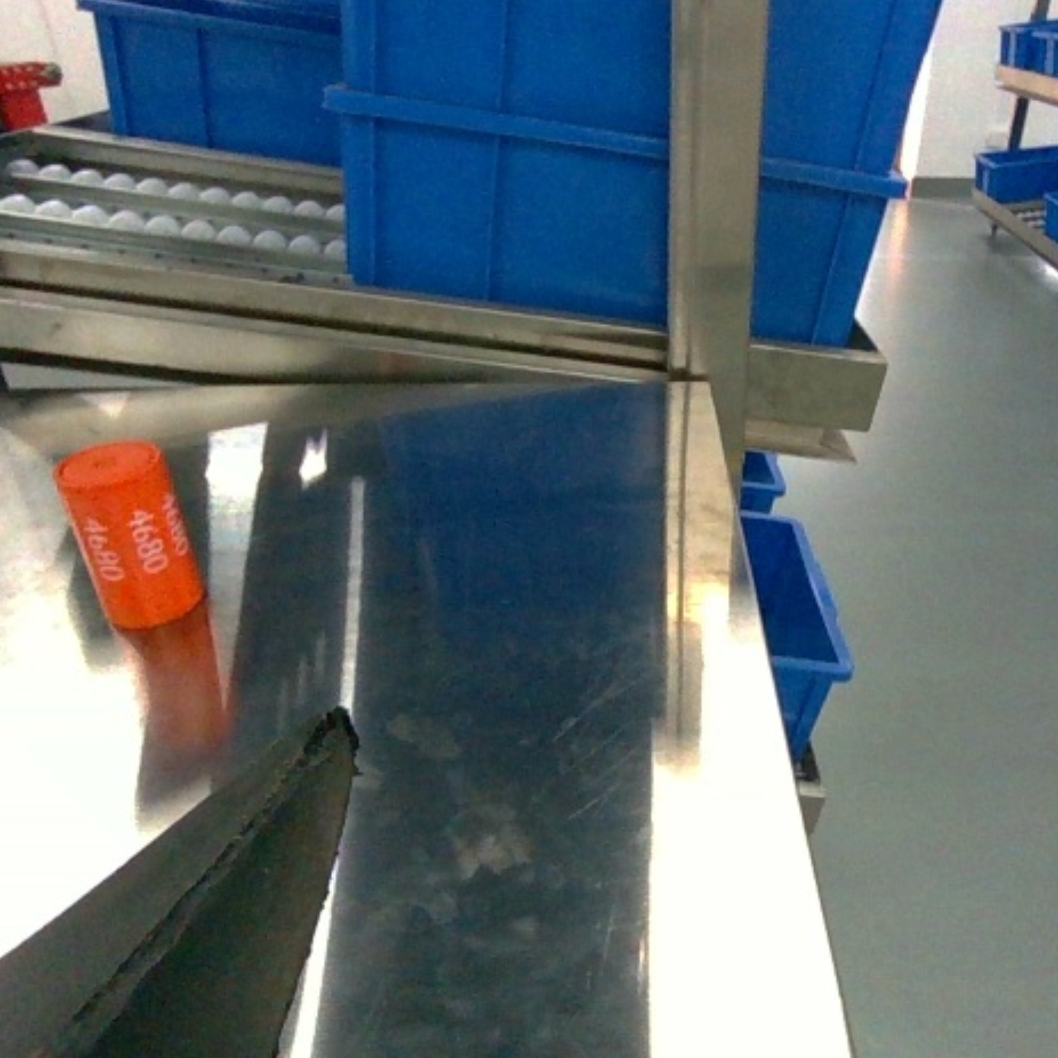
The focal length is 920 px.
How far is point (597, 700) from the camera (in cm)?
41.7
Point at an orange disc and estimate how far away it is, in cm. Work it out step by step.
Location: (119, 497)
Edges: (101, 446), (164, 622)
Apparent span = √((164 - 101)² + (622 - 446)²) = 187 px
Real span ≈ 9.3 cm
Depth = focal length × real span / apparent span = 920 × 9.3 / 187 = 45.8 cm
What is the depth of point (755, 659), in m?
0.445
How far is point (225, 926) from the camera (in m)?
0.077
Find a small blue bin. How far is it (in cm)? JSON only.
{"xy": [810, 656], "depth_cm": 116.4}
